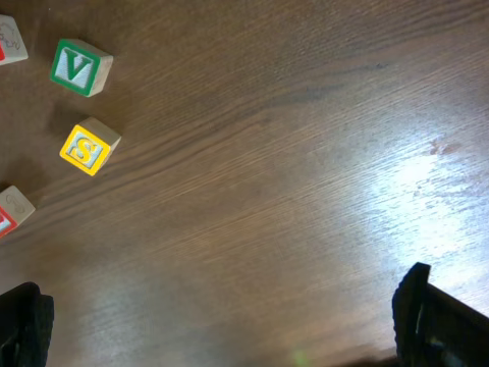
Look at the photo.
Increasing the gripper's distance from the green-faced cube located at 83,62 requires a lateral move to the right.
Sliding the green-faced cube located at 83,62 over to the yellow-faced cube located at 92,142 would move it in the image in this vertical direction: down.
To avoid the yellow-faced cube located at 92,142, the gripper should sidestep right.
